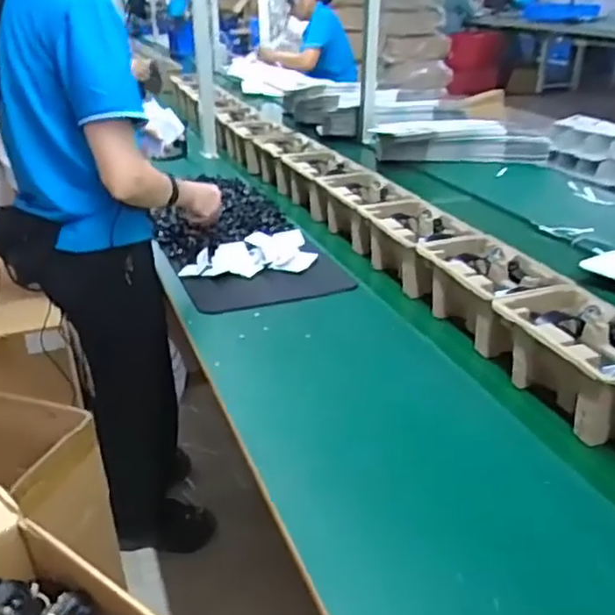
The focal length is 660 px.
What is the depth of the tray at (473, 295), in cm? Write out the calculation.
Edges: (417, 247), (565, 281)
Actual span ≈ 24.9 cm
Span in pixels = √((565 - 417)² + (281 - 247)²) = 152 px
Depth = focal length · actual span / span in pixels = 660 · 24.9 / 152 = 108.1 cm
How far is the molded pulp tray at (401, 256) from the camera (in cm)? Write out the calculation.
Edges: (360, 211), (477, 231)
Actual span ≈ 22.6 cm
Span in pixels = √((477 - 360)² + (231 - 211)²) = 119 px
Depth = focal length · actual span / span in pixels = 660 · 22.6 / 119 = 125.3 cm
